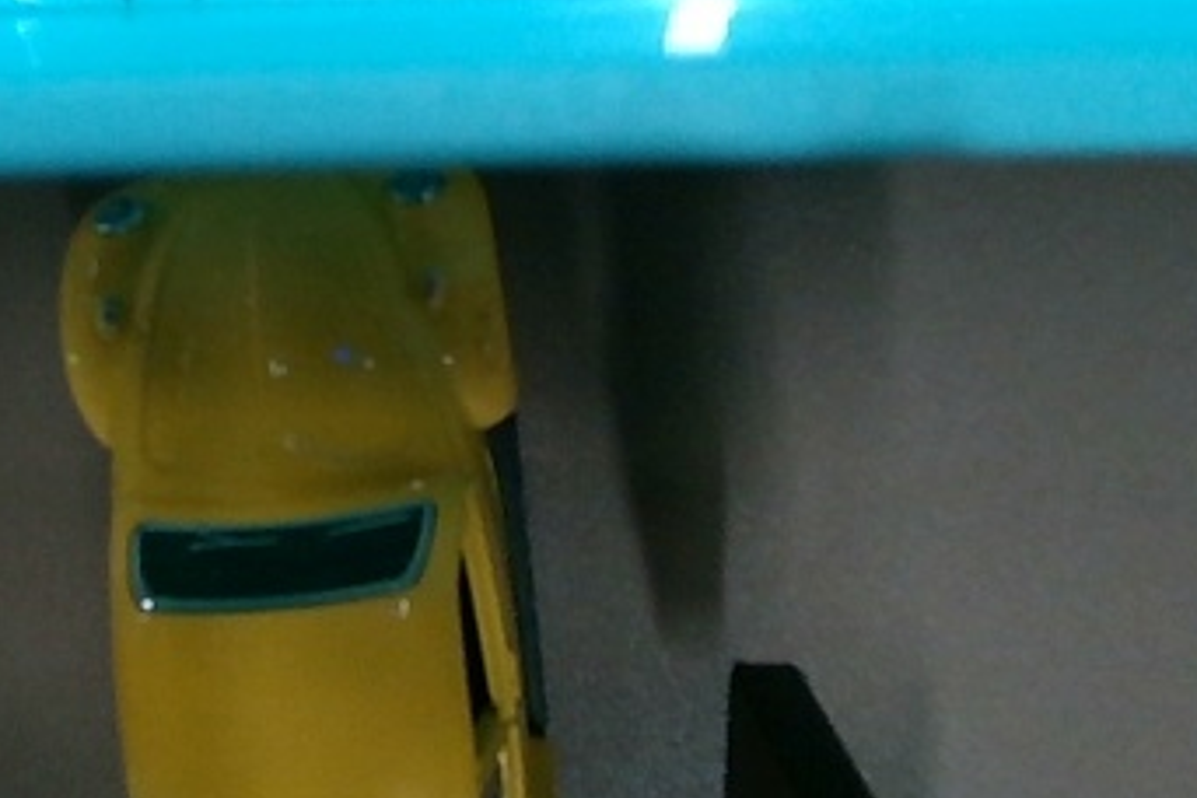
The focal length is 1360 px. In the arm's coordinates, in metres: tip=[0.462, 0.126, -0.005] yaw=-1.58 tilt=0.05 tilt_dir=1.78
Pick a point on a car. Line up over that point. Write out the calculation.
Car: pixel (323, 663)
Spot straight below the gripper: (332, 737)
Error right in the image: about 0.004 m
Error up in the image: about 0.024 m
Image right, in the arm's axes = (cos(yaw), sin(yaw)) = (cos(-1.58), sin(-1.58)) = (-0.009, -1.000)
Image up, in the arm's axes = (-sin(yaw), cos(yaw)) = (1.000, -0.009)
Move = error right * image right + error up * image up = 0.004 * (-0.009, -1.000) + 0.024 * (1.000, -0.009) = (0.024, -0.004) m
New position = tip + move = (0.462, 0.126) + (0.024, -0.004) = (0.486, 0.122) m
Distance to move = sqrt(0.024^2 + (-0.004)^2) = 0.024 m
Lined up before the move (within 0.02 m)? 0.024 >= 0.02, so no
